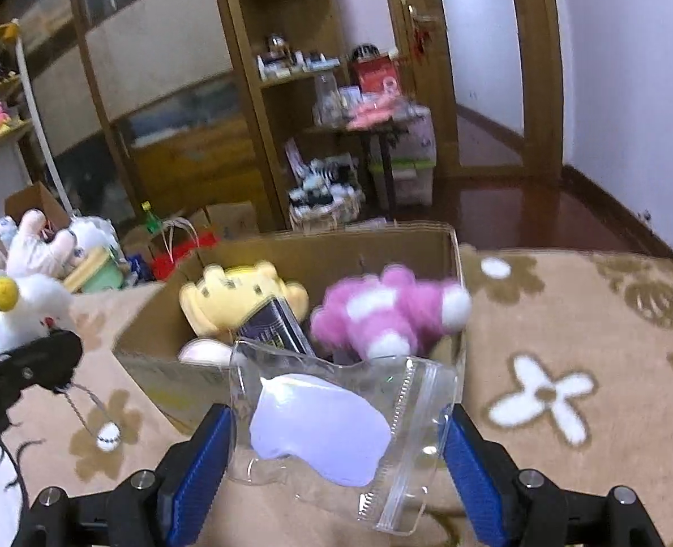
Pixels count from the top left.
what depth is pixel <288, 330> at 24.3 cm
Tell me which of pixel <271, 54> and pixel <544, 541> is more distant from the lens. Pixel <271, 54>
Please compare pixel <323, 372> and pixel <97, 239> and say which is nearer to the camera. Pixel <323, 372>
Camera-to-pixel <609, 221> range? 131.5 cm
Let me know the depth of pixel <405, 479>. 9.3 cm
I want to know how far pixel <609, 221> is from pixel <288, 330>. 176.3 cm
